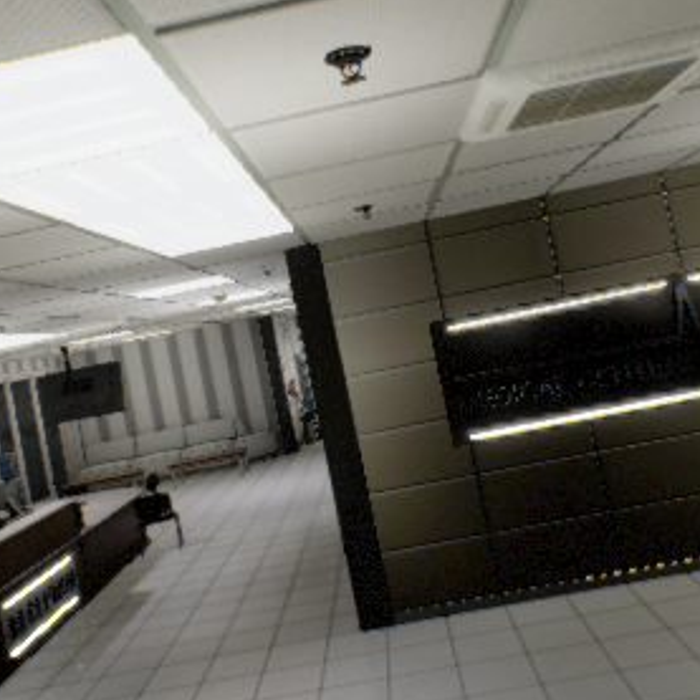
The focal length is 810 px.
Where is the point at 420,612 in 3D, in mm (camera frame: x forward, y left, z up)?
(6949, -579, -2182)

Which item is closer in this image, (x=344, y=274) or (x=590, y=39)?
(x=590, y=39)

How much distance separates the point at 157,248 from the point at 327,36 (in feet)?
11.3

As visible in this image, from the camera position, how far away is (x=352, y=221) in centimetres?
598

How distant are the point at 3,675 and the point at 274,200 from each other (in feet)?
18.0

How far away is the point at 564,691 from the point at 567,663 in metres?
0.39

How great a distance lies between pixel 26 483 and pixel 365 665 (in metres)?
12.0

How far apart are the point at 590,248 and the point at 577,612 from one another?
115 inches

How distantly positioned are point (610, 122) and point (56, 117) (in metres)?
2.97

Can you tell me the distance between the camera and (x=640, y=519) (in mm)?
6886

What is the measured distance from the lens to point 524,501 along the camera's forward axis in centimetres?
691

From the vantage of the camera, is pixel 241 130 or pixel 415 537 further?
pixel 415 537

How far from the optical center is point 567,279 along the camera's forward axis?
6.84 m

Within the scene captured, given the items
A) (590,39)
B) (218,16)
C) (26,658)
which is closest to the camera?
(218,16)

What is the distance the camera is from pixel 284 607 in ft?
26.2

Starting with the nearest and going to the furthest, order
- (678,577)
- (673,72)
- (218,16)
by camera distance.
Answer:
(218,16)
(673,72)
(678,577)

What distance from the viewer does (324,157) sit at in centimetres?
368

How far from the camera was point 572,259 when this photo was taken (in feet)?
22.4

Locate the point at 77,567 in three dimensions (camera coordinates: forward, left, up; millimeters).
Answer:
(9431, 3178, -2492)

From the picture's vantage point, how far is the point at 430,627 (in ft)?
22.1

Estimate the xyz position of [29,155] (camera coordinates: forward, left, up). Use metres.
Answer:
(2.70, 1.10, 0.67)

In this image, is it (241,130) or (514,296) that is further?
(514,296)

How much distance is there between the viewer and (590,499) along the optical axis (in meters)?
6.89
